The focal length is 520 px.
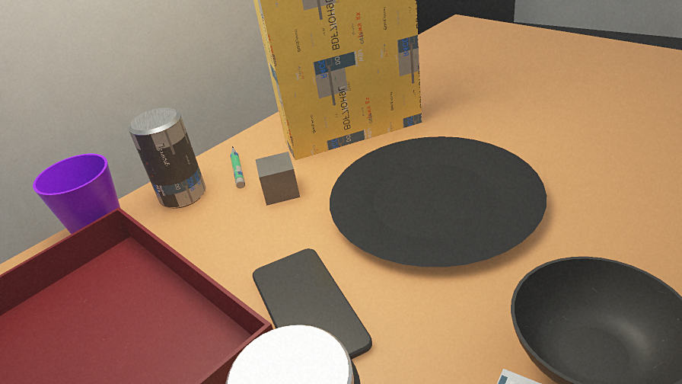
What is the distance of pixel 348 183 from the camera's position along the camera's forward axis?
2.241ft

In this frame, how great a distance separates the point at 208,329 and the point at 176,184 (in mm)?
230

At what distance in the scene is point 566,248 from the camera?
55.7 cm

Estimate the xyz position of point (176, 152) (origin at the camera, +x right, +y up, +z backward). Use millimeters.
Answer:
(-209, 50, -664)

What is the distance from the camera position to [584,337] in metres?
0.462

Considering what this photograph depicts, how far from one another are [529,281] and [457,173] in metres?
0.239

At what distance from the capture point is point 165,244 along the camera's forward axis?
57.7 cm

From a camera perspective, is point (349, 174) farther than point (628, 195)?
Yes

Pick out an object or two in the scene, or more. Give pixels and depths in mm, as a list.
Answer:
- bowl (599, 323): 471 mm
- cup (82, 198): 615 mm
- marker (237, 169): 745 mm
- can (167, 157): 660 mm

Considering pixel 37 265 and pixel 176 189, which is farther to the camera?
pixel 176 189

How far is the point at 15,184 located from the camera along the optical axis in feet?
2.640

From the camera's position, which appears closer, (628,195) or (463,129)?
(628,195)

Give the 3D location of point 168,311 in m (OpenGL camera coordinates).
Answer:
(-0.183, -0.126, -0.555)

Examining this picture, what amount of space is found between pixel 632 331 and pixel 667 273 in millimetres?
95

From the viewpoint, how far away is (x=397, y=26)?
709 millimetres

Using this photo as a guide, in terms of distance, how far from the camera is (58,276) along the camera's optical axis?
617mm

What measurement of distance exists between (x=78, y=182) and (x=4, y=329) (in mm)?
199

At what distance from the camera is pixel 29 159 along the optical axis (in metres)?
0.807
